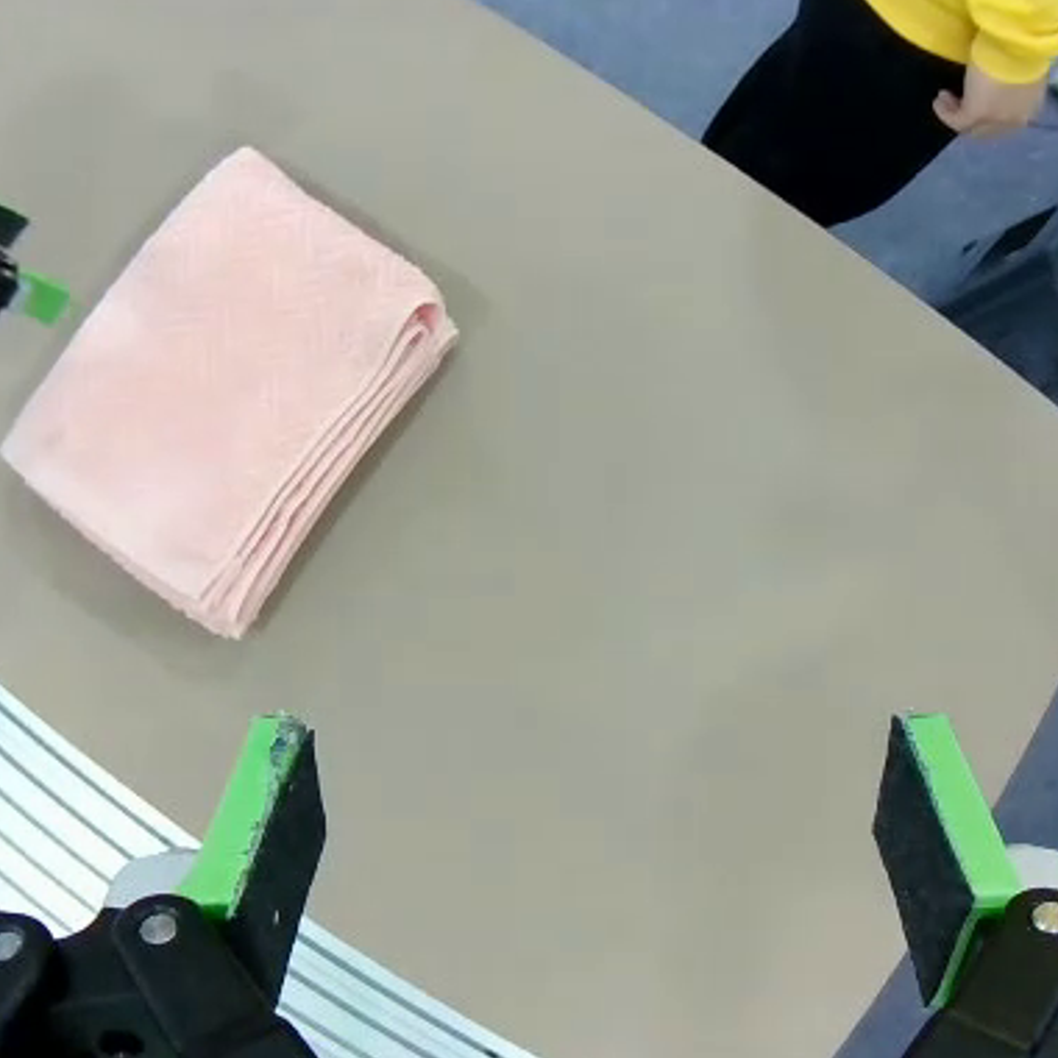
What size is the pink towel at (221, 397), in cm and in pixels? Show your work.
Real size ≈ 24.6 cm
Endpoints: (109, 552), (349, 223)
Size in the image = √((349 - 109)² + (552 - 223)²) = 407 px
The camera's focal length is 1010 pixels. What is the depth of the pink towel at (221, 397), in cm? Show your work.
Depth = focal length × real size / size in the image = 1010 × 24.6 / 407 = 61.0 cm
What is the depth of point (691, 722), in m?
0.65
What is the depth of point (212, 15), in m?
0.68
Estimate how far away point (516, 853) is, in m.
0.62
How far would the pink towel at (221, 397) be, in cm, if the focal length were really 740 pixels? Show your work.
Depth = focal length × real size / size in the image = 740 × 24.6 / 407 = 44.7 cm
